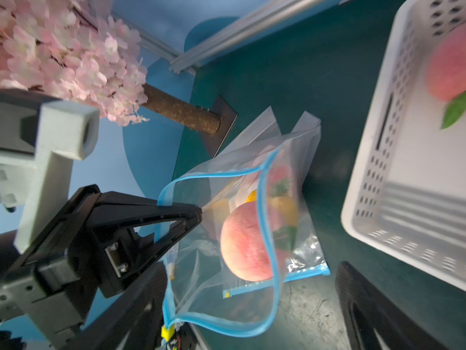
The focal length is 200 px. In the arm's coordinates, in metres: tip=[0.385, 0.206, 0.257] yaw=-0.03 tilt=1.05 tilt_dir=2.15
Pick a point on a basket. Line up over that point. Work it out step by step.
Basket: at (436, 199)
Going straight down, the gripper lands at: (378, 252)
Offset right in the picture ≈ 0.069 m
Offset up in the picture ≈ 0.056 m
Picture right, in the arm's axes = (cos(yaw), sin(yaw)) = (cos(-0.03), sin(-0.03)) = (1.000, -0.030)
Picture up, in the arm's axes = (-sin(yaw), cos(yaw)) = (0.030, 1.000)
Move = offset right × picture right + offset up × picture up = 0.069 × (1.000, -0.030) + 0.056 × (0.030, 1.000) = (0.071, 0.054) m
New position = tip + move = (0.385, 0.206) + (0.071, 0.054) = (0.456, 0.260) m
Distance to move = √(0.071² + 0.054²) = 0.089 m
Lined up before moving (within 0.02 m)? 0.089 ≥ 0.02, so no
